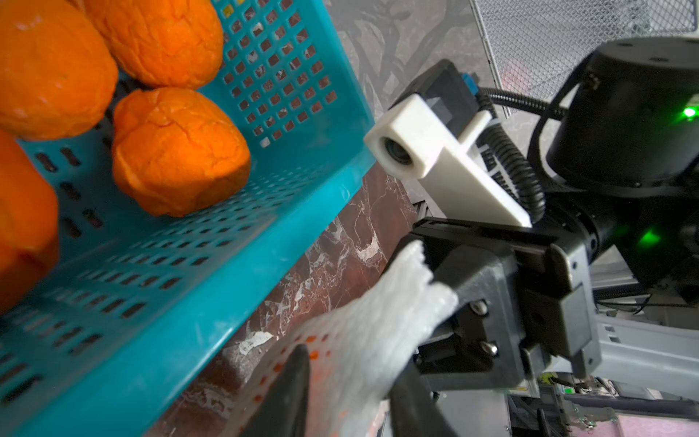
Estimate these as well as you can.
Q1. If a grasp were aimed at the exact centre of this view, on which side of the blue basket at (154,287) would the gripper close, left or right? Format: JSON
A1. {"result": "right"}

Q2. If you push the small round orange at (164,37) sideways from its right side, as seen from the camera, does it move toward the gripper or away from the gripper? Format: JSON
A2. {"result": "away from the gripper"}

